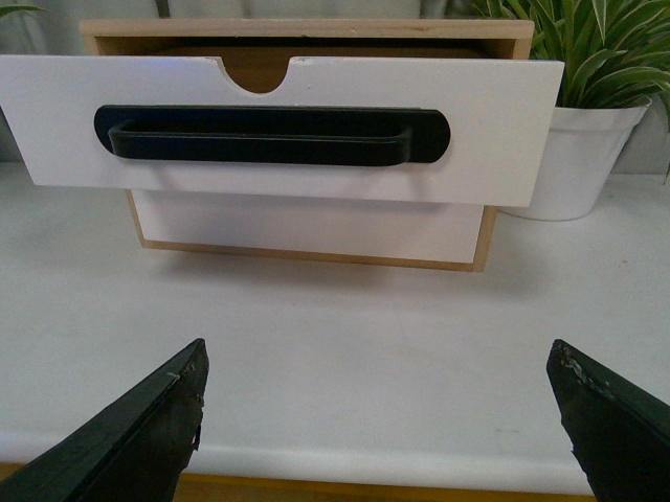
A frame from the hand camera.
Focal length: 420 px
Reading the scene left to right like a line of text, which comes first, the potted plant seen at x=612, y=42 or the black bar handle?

the black bar handle

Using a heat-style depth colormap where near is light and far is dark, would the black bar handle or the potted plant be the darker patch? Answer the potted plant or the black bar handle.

the potted plant

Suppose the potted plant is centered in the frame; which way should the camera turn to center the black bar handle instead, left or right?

left

